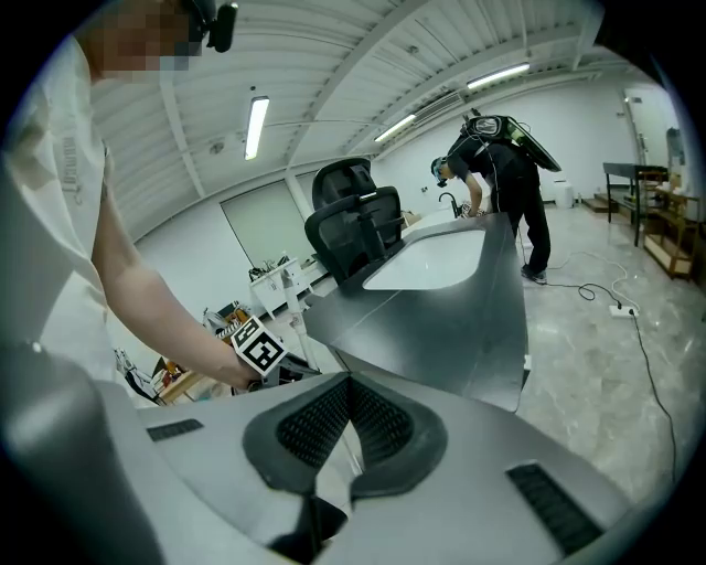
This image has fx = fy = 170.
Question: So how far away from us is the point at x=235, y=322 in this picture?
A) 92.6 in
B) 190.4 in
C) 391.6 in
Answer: A

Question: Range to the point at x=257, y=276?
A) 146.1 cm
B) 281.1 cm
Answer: B

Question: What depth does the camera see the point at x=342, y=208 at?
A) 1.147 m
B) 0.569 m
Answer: B

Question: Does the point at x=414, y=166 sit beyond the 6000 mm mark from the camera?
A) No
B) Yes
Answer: A

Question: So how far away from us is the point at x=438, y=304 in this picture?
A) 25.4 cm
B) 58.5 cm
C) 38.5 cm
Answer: A

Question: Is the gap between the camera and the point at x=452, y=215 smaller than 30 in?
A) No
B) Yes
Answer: A

